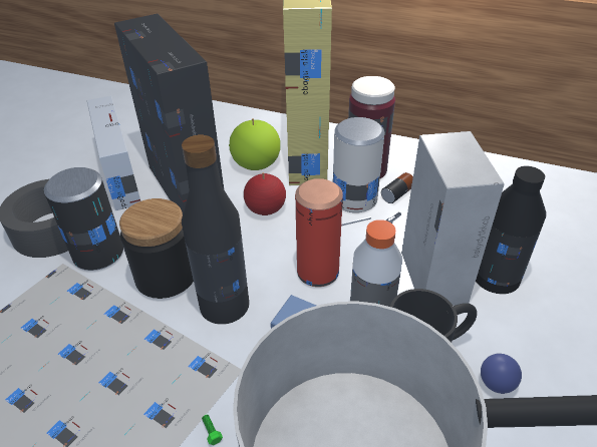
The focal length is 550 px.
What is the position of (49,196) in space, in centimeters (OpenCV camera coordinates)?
(-28.6, -3.1, 62.7)

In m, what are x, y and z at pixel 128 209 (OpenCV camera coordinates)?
(-0.196, -0.016, 0.632)

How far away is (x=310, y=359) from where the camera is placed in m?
0.554

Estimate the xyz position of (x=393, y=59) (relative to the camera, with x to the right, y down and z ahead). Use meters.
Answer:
(0.169, -0.292, 0.970)

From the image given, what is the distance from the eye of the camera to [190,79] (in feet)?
2.052

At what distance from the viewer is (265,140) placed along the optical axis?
2.663 ft

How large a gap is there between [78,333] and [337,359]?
0.301 metres

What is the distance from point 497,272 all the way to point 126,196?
1.669 ft

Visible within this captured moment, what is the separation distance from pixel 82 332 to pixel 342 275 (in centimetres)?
31.7

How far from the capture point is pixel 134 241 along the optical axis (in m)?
0.602

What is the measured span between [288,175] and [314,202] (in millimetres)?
265

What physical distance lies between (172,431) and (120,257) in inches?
10.49

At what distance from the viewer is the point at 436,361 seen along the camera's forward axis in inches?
19.71

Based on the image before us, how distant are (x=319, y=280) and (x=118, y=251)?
0.871ft

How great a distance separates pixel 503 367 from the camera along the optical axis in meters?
0.544

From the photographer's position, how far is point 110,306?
2.164 feet

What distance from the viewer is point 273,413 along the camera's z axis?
549mm

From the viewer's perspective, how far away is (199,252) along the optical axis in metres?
0.560
